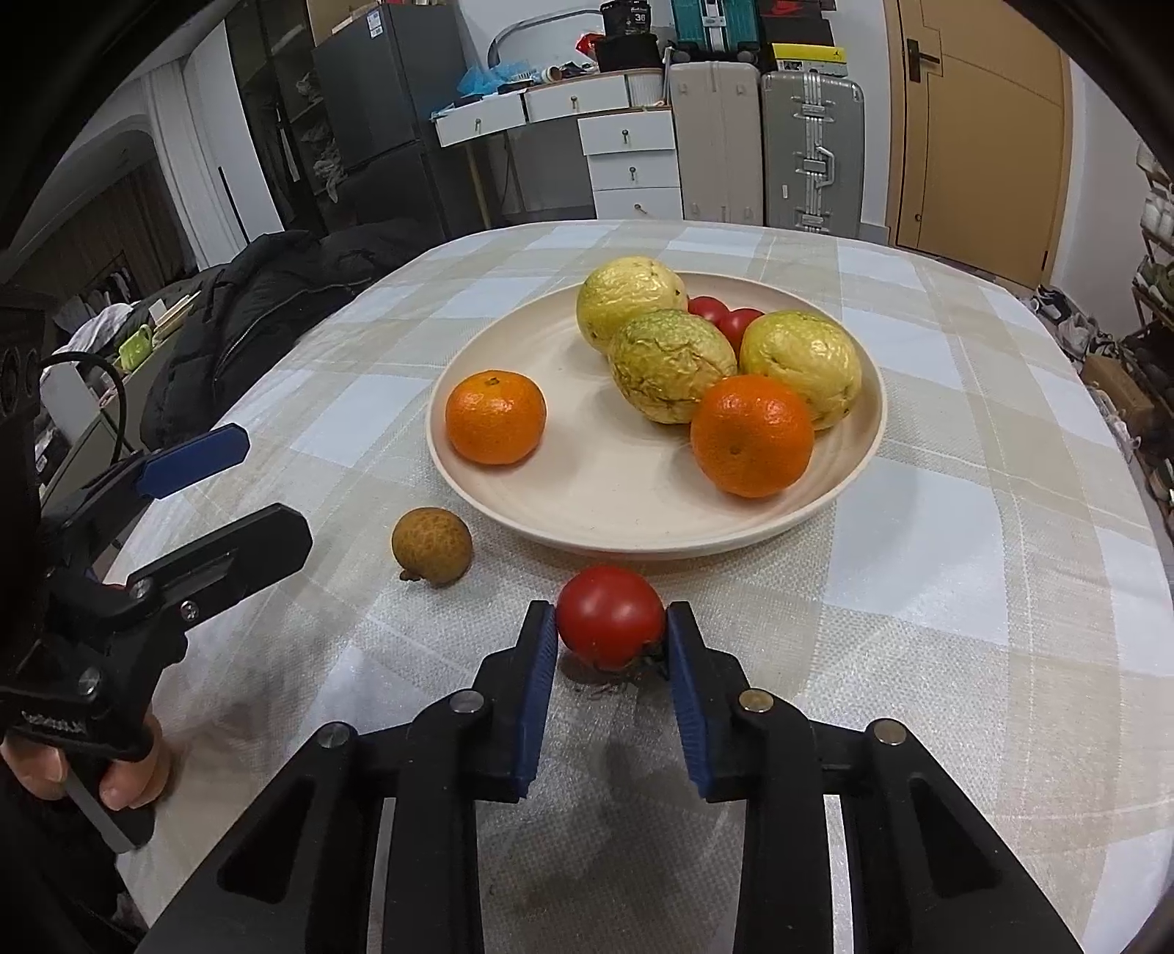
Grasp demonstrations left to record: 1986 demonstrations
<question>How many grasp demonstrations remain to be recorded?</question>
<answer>1986 demonstrations</answer>
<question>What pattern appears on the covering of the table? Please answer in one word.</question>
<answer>Checked</answer>
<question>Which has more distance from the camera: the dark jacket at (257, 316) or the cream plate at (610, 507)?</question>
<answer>dark jacket</answer>
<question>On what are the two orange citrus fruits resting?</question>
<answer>On the cream plate</answer>
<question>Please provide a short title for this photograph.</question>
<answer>Gripper Grasping a Red Tomato</answer>
